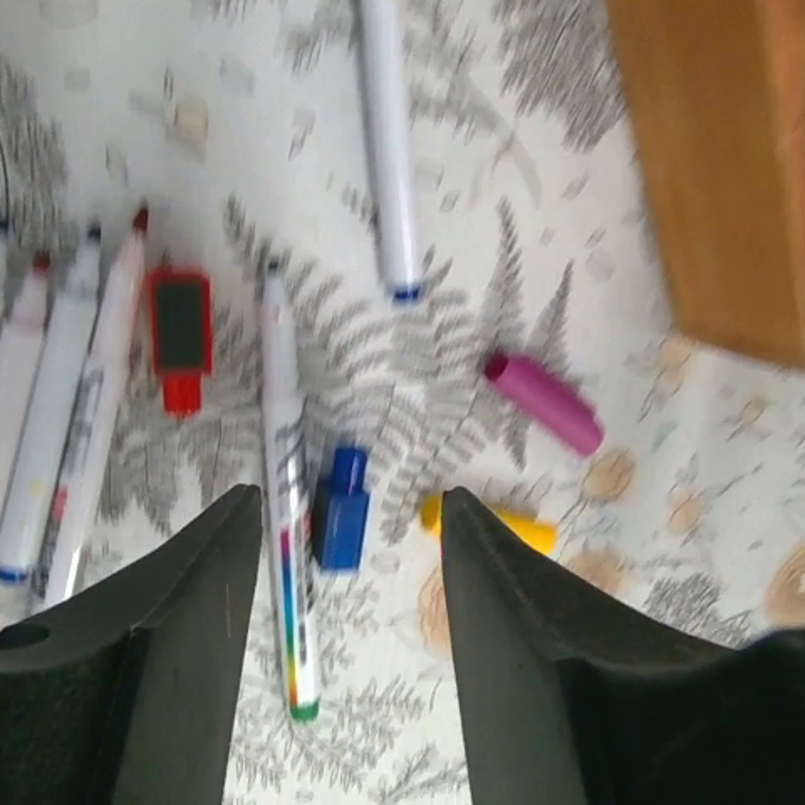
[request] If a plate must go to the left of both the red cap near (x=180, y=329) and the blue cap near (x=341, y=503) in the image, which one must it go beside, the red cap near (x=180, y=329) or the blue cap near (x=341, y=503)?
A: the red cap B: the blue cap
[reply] A
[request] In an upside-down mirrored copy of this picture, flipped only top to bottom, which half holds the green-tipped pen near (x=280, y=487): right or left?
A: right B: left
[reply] B
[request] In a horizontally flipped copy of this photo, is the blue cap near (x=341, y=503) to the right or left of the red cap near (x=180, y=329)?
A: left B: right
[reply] A
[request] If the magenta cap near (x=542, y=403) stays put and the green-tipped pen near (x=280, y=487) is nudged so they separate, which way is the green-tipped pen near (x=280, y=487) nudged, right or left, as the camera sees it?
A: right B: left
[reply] B
